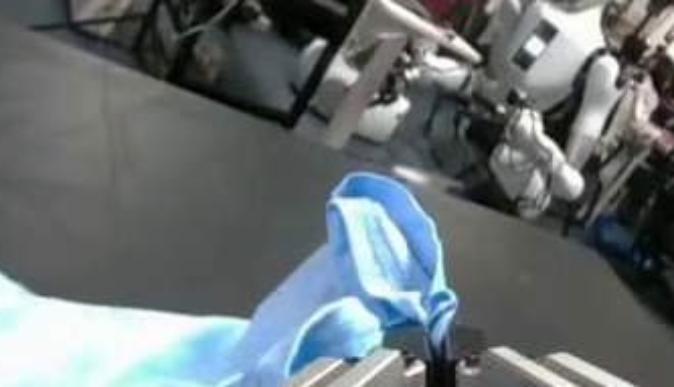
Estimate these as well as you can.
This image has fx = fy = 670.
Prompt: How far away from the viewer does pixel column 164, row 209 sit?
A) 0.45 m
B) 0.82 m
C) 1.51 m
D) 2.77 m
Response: A

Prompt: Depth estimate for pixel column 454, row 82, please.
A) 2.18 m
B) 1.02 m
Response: A

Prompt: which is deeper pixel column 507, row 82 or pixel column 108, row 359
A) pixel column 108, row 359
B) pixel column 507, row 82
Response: B

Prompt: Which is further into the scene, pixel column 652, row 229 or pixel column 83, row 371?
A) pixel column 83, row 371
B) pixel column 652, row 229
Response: B

